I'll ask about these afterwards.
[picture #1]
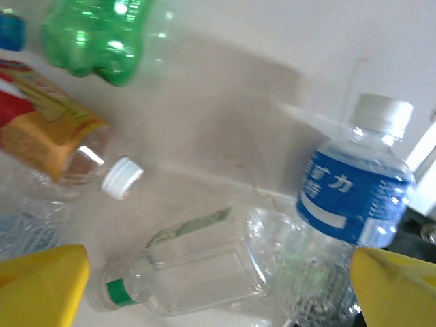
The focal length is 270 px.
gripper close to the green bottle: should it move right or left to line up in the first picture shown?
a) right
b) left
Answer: b
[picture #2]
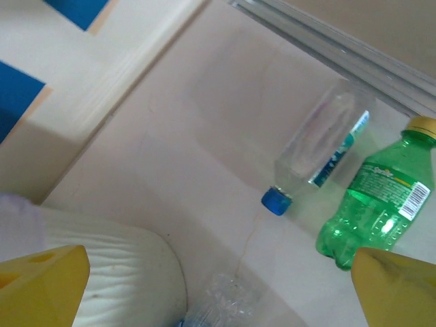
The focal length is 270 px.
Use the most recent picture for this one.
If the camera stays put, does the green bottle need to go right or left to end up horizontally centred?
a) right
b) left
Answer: b
